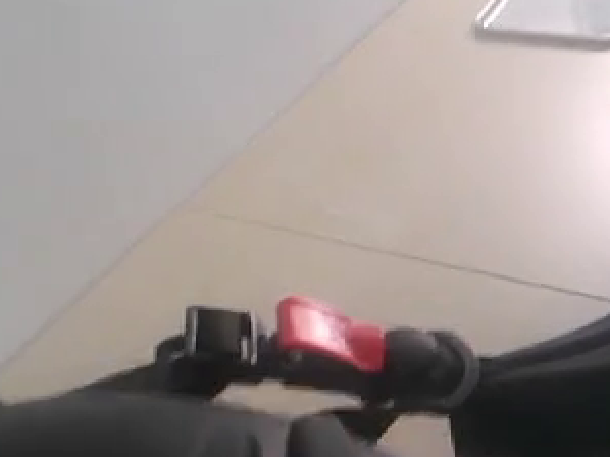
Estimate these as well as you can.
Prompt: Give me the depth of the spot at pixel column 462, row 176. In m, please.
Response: Close to 0.883 m.

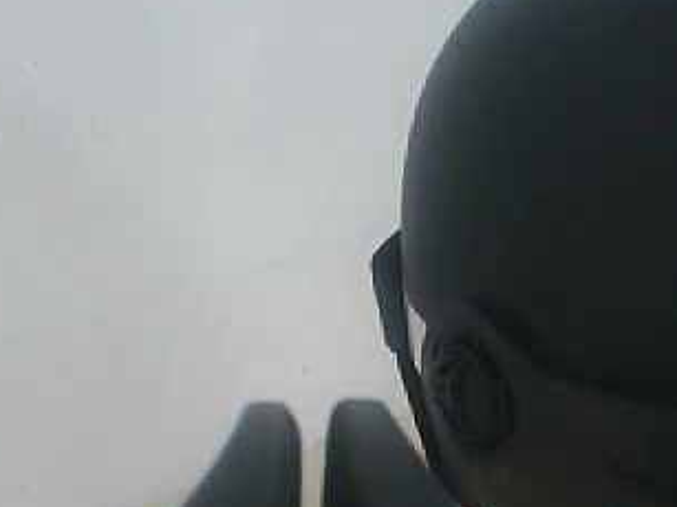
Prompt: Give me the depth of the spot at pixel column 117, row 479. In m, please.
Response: Close to 0.726 m.

